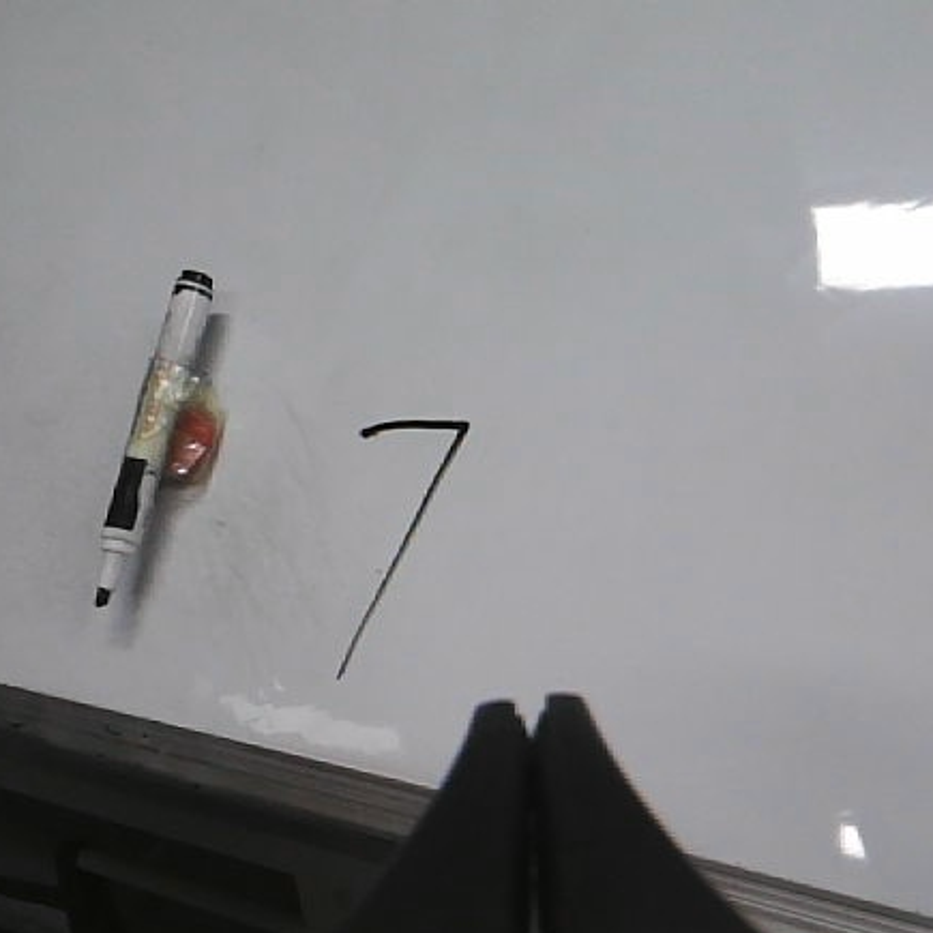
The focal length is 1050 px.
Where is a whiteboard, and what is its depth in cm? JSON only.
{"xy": [856, 552], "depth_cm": 31.6}
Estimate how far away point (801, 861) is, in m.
0.30
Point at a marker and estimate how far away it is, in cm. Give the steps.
Location: (170, 376)
Edge pixels: (97, 605), (203, 274)
Apparent size = √((203 − 97)² + (605 − 274)²) = 348 px
Real size ≈ 13.6 cm
Distance = focal length × real size ÷ apparent size = 1050 × 13.6 ÷ 348 = 41.0 cm
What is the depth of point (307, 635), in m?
0.39
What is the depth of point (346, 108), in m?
0.45
